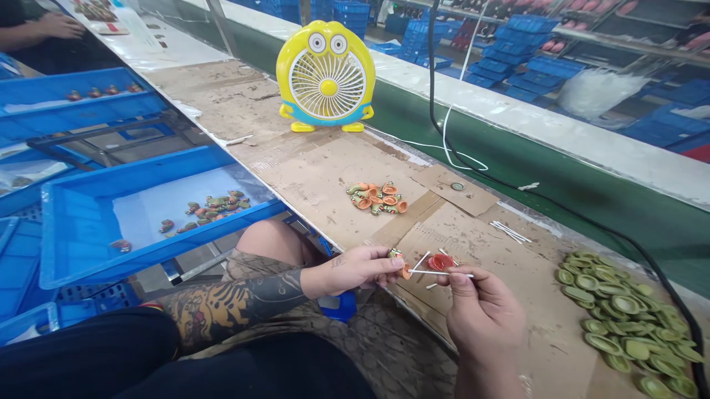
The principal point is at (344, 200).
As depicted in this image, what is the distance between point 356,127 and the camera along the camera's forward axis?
0.555 meters

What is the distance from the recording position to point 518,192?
47.2 centimetres

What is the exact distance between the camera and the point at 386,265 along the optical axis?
0.742 feet

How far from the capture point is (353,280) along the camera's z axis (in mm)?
226

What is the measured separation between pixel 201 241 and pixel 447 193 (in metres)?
0.729

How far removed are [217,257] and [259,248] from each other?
9.08 inches

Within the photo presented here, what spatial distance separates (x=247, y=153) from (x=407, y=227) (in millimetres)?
481

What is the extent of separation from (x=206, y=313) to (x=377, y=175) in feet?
1.475

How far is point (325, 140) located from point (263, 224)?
36.2cm

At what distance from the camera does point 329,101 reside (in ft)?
1.486

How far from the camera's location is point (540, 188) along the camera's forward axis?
0.488 meters

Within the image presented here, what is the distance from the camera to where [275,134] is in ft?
1.722

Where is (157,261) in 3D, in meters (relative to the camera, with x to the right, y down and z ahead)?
(-0.560, 0.242, 0.519)

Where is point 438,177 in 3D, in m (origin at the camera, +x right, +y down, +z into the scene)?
(0.255, -0.085, 0.464)

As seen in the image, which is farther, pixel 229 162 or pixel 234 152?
pixel 229 162

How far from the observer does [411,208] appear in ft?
1.314

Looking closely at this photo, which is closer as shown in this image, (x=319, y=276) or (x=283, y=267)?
(x=319, y=276)

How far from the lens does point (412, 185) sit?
0.442m

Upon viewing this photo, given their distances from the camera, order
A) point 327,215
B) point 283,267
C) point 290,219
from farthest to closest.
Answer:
point 290,219 > point 283,267 > point 327,215

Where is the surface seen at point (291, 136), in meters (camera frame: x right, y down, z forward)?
(-0.160, -0.259, 0.525)

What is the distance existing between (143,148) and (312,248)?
192.5cm

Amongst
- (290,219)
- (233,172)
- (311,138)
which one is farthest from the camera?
(233,172)

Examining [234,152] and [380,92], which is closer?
[234,152]
